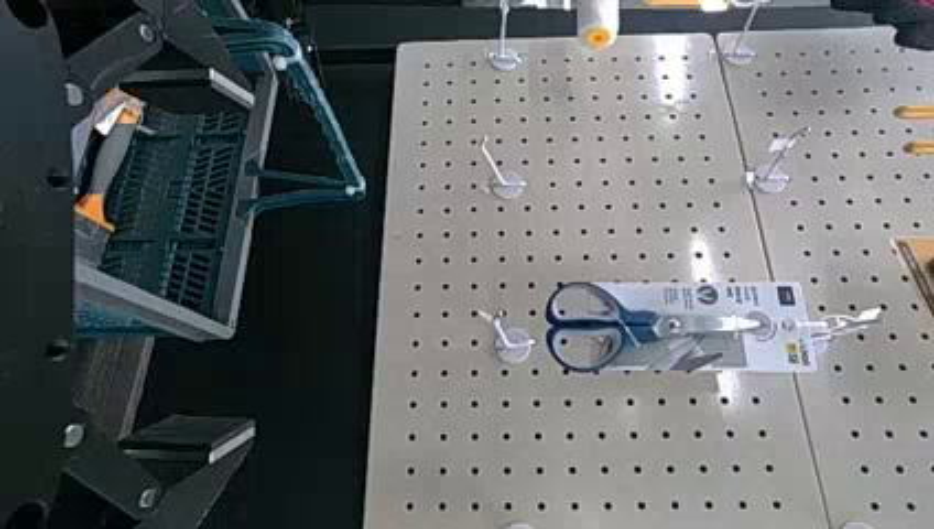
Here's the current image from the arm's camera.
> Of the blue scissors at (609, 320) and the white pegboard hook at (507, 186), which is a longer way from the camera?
For the blue scissors at (609, 320) versus the white pegboard hook at (507, 186), the deeper object is the white pegboard hook.
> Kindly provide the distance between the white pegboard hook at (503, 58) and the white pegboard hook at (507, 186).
Between the white pegboard hook at (503, 58) and the white pegboard hook at (507, 186), the distance is 18.0 cm.
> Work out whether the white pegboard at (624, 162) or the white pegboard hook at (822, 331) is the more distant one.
Of the white pegboard at (624, 162) and the white pegboard hook at (822, 331), the more remote from the camera is the white pegboard.
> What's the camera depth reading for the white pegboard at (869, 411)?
The white pegboard at (869, 411) sits 43.2 cm from the camera.
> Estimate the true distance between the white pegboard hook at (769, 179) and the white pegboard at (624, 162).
The distance from the white pegboard hook at (769, 179) to the white pegboard at (624, 162) is 15.2 cm.
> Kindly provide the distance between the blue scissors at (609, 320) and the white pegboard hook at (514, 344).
The blue scissors at (609, 320) and the white pegboard hook at (514, 344) are 11.3 cm apart.
